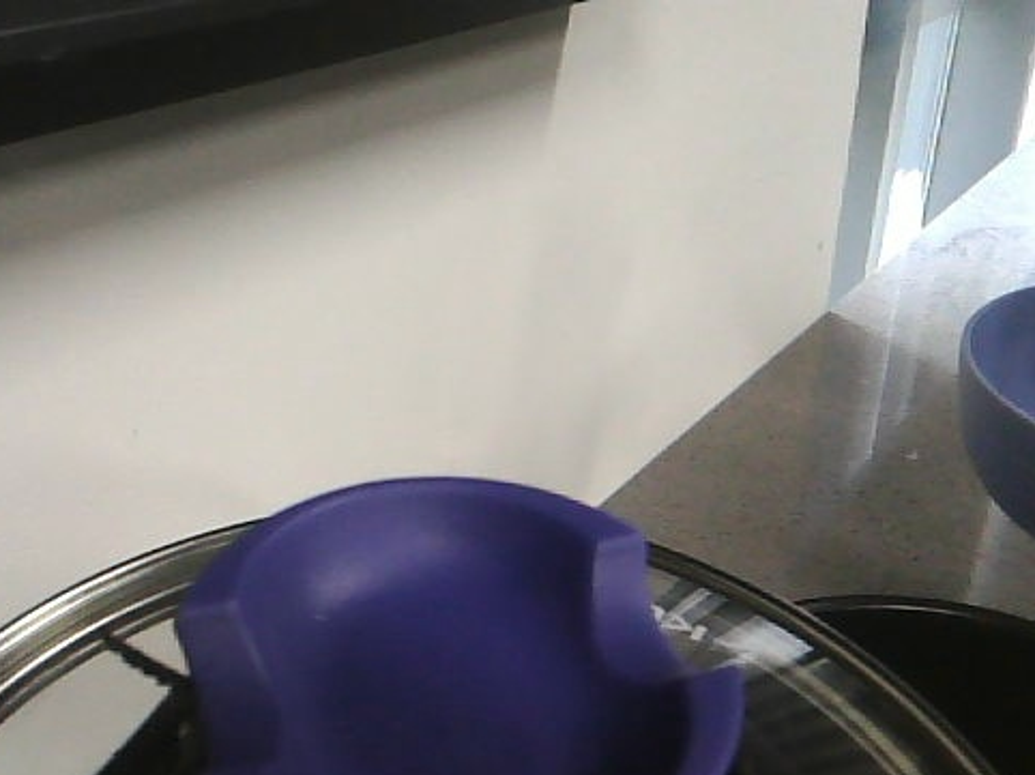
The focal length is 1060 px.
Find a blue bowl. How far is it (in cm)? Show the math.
Location: (456, 720)
Opposite edges: (206, 737), (678, 657)
Apparent size = √((678 - 206)² + (737 - 657)²) = 479 px
Physical size ≈ 4.7 cm
Depth = focal length × physical size / apparent size = 1060 × 4.7 / 479 = 10.4 cm
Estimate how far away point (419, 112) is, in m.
0.412
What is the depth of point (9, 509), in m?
0.318
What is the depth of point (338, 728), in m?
0.105
